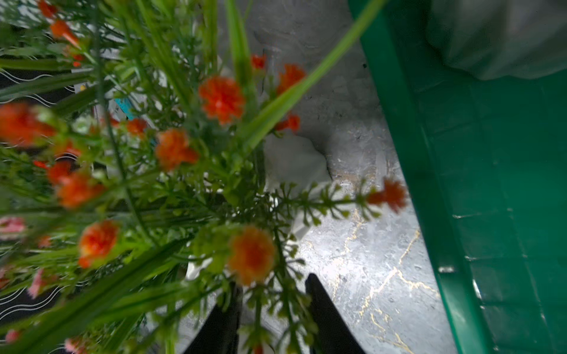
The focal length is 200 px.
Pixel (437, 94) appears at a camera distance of 12.9 cm.
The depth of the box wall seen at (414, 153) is 9.2 cm.
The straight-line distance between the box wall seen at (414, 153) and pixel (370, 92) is 7.6 cm.
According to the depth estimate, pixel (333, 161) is 17.1 cm from the camera.
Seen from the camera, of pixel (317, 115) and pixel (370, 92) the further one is pixel (317, 115).
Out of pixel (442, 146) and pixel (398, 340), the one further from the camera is pixel (398, 340).
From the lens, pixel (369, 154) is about 15.6 cm away.
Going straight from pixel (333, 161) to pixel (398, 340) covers 14.7 cm.
